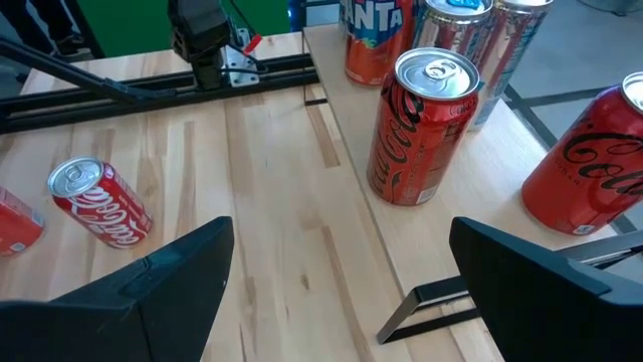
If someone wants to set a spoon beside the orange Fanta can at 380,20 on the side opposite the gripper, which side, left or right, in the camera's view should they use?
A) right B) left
A
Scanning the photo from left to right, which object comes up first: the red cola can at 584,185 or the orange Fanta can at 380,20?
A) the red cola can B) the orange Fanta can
B
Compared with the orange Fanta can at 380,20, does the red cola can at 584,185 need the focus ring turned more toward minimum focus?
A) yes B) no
A
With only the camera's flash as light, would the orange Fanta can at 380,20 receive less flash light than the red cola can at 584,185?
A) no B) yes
B
